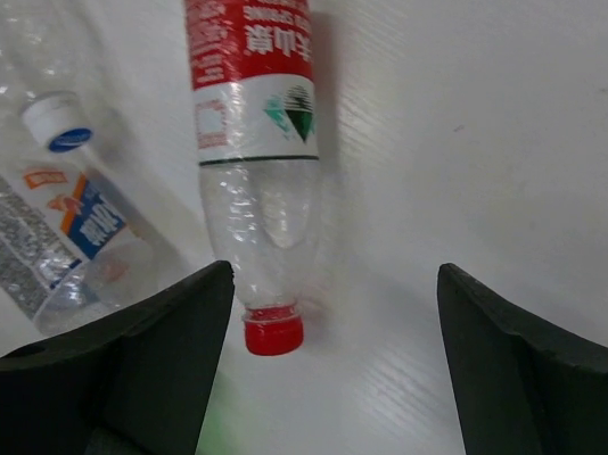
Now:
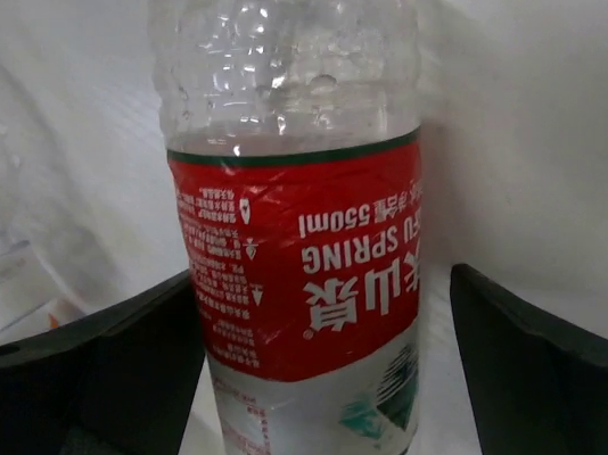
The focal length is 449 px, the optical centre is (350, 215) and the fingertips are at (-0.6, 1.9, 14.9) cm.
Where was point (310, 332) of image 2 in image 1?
[247, 51]
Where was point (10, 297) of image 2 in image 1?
[70, 115]
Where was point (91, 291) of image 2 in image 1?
[111, 157]
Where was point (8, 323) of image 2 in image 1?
[65, 130]
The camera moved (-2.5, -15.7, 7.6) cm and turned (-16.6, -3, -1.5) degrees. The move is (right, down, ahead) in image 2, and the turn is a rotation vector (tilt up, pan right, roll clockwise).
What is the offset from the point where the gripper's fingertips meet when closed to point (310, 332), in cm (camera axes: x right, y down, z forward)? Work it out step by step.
Same point in image 1: (247, 51)
Lens distortion: small
Without the rotation = (247, 51) rotated by (16.6, 3, 1.5) degrees = (263, -119)
Disparity in y = -119 - 332 = -451 px
Pixels from centre = -119 - 215 = -334 px
Depth = (focal length · move down - pixels from centre · move ahead) / disparity = (449 · (-15.7) - (-334) · 7.6) / (-451) = (-7049.3 - (-2538.4)) / (-451) = -4510.9 / (-451) = 10.0 cm
Right of the camera = (x - centre x) · depth / focal length = (310 - 350) · 10.0 / 449 = -0.9 cm
Down from the camera = (y - centre y) · depth / focal length = (332 - 215) · 10.0 / 449 = 2.6 cm
Offset = (right, down, depth) - fingertips = (-0.9, 2.6, 10.0) - (-0.6, 1.9, 14.9) = (-0.3, 0.7, -4.9) cm
Between the fingers? no
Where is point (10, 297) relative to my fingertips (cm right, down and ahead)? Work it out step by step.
Same point in image 1: (70, 115)
Lens distortion: small
Without the rotation = (70, 115) rotated by (16.6, 3, 1.5) degrees = (76, -37)
Disparity in y = -37 - 297 = -334 px
Pixels from centre = -37 - 215 = -252 px
Depth = (focal length · move down - pixels from centre · move ahead) / disparity = (449 · (-15.7) - (-252) · 7.6) / (-334) = (-7049.3 - (-1915.2)) / (-334) = -5134.1 / (-334) = 15.4 cm
Right of the camera ≈ -11.9 cm
Down from the camera ≈ 2.9 cm
Offset = (right, down, depth) - fingertips = (-11.9, 2.9, 15.4) - (-0.6, 1.9, 14.9) = (-11.3, 1.0, 0.5) cm
Between the fingers? no
